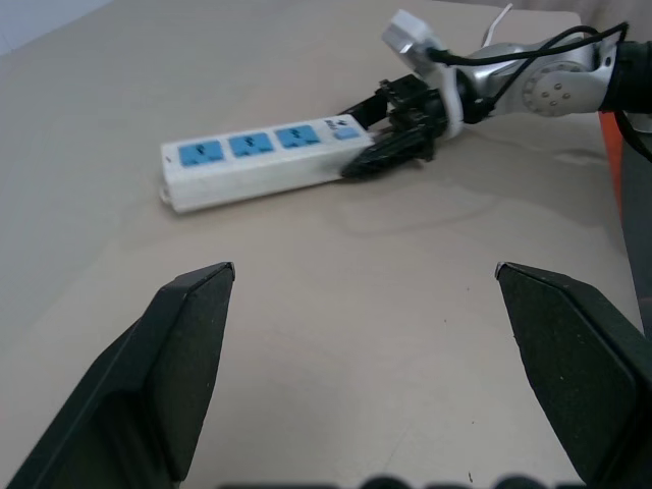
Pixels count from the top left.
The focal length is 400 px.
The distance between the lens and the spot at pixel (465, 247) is 31.5 cm.
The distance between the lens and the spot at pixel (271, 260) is 30.9 cm.
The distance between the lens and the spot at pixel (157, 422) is 6.2 cm.
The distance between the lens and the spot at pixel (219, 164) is 33.0 cm.
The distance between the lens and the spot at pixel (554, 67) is 32.8 cm.
